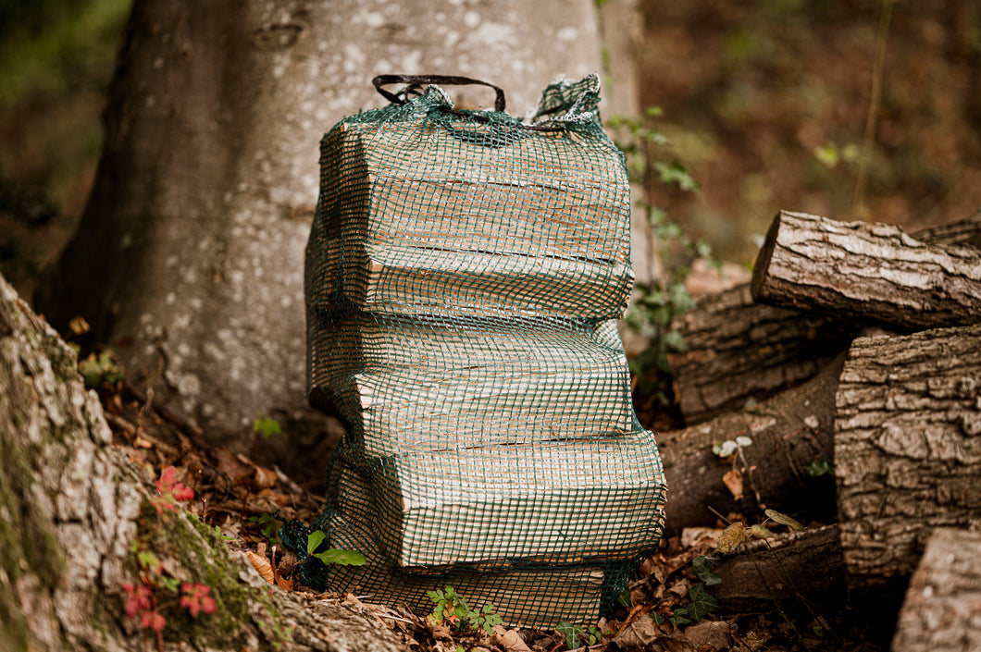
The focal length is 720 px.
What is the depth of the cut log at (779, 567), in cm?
206.4
